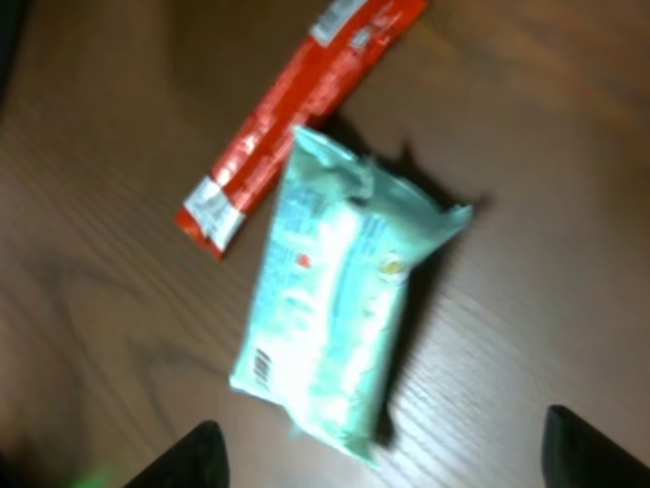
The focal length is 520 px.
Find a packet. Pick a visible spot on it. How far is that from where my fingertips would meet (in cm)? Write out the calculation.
Where the fingertips would meet: pixel (371, 460), depth ≈ 9.5 cm
Packet: pixel (357, 226), depth ≈ 19.3 cm
Forward = object depth - fingertip depth = 19.3 - 9.5 = 9.8 cm
Right of the fingertips ≈ -0.5 cm
Down from the fingertips ≈ -5.1 cm
Straight-line distance = √(forward² + right² + down²) = √(9.8² + (-0.5)² + (-5.1)²) = 11.1 cm
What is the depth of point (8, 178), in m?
0.328
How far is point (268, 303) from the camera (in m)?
0.223
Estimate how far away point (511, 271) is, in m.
0.203
